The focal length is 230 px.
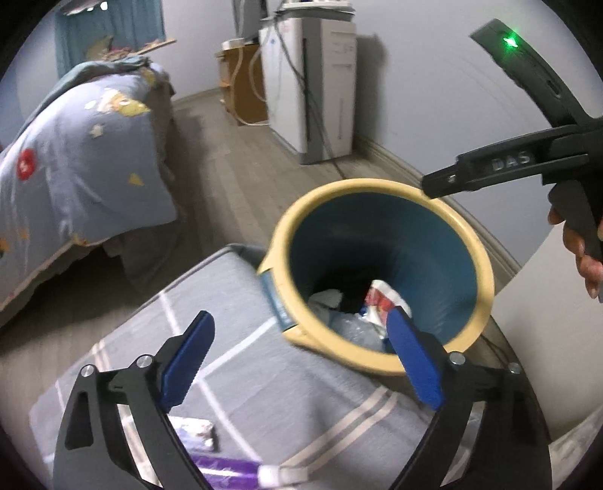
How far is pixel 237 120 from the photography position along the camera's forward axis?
1.203m

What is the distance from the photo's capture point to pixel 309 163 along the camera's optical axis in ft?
2.801

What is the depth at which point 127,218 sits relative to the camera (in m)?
0.382

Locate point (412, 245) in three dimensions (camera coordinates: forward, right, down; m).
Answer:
(0.349, 0.179, -0.006)

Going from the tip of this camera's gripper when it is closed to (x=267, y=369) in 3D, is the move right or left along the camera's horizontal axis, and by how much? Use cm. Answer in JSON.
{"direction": "left", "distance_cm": 3.1}

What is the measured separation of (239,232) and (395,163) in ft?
1.927

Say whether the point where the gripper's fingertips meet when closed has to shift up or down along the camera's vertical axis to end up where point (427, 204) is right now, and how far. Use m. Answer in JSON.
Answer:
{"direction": "up", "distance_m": 0.098}

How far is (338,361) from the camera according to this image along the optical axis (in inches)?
7.32

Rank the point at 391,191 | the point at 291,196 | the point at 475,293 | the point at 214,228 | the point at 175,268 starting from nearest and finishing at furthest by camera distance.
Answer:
the point at 475,293, the point at 391,191, the point at 175,268, the point at 214,228, the point at 291,196

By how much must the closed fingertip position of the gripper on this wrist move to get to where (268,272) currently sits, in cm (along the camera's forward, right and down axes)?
(9.4, -3.2, -1.1)

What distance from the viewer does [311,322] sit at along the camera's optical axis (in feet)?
0.603

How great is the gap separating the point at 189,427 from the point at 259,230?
534 millimetres

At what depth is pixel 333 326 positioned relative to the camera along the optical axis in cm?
33.9

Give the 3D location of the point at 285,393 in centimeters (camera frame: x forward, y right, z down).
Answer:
(17.4, -1.4, 12.6)

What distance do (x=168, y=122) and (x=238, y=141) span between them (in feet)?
2.027

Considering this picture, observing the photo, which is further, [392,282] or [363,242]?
[392,282]

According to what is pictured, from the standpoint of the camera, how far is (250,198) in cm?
73.5

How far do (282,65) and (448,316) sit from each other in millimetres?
866

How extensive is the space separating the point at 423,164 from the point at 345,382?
0.711 m

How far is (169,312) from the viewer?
0.746ft

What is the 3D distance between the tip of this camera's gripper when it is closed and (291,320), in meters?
0.067

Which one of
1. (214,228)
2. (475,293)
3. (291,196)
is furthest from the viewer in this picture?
(291,196)

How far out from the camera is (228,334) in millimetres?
212

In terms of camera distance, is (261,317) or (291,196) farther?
(291,196)

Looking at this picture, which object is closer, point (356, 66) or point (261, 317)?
point (261, 317)

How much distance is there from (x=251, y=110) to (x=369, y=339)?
1.331 m

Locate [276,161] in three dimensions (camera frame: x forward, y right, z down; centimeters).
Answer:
(88.8, -10.2, -35.4)
